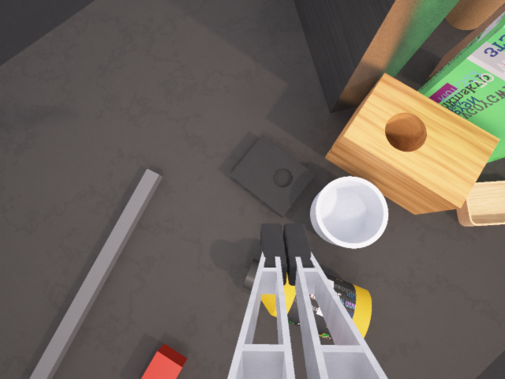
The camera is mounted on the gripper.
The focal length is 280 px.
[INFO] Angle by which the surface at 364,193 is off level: 87°
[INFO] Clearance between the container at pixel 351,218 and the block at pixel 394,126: 12 millimetres
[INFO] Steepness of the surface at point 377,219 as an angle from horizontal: 88°
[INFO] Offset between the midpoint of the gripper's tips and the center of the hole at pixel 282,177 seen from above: 65 millimetres
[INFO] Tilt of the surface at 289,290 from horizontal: 6°
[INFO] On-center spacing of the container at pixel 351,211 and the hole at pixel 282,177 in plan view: 77 millimetres
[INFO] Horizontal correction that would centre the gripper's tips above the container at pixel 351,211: 87 millimetres
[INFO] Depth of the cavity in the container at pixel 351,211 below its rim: 39 millimetres
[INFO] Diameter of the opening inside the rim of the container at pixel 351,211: 63 millimetres
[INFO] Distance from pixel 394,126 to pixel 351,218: 107 millimetres
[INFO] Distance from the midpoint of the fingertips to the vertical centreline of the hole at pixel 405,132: 157 millimetres
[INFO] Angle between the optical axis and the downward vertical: 10°
